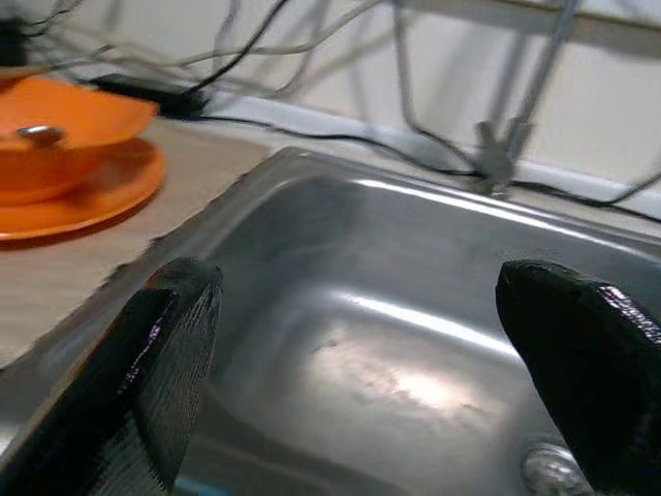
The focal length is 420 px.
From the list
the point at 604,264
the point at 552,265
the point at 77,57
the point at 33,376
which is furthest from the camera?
the point at 77,57

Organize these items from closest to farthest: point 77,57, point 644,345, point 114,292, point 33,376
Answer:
point 644,345 < point 33,376 < point 114,292 < point 77,57

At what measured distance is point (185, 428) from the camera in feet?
0.25

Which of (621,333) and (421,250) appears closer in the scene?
(621,333)

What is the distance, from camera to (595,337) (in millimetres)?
67

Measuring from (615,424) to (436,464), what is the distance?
14.96 inches

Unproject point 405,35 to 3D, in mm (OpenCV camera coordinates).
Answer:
(89, -233, 468)

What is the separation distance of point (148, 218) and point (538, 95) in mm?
418

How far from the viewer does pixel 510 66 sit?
0.45 meters

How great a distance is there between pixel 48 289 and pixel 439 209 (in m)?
0.36

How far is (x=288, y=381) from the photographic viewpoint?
0.44 m

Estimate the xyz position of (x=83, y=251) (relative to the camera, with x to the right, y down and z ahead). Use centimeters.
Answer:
(-15.8, 0.7, 26.9)

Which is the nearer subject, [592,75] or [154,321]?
[154,321]

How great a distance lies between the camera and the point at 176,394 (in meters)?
0.07

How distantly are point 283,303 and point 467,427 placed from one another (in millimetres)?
239

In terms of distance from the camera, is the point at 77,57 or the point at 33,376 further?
the point at 77,57

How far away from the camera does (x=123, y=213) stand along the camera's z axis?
0.32 meters

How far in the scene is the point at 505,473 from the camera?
1.298 feet

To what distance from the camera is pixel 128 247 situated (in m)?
0.29

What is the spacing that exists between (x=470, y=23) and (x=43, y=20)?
57.7 cm

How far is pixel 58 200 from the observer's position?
305 millimetres

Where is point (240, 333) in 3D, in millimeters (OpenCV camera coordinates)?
(-88, 94, 421)

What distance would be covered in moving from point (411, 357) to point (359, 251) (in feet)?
0.46
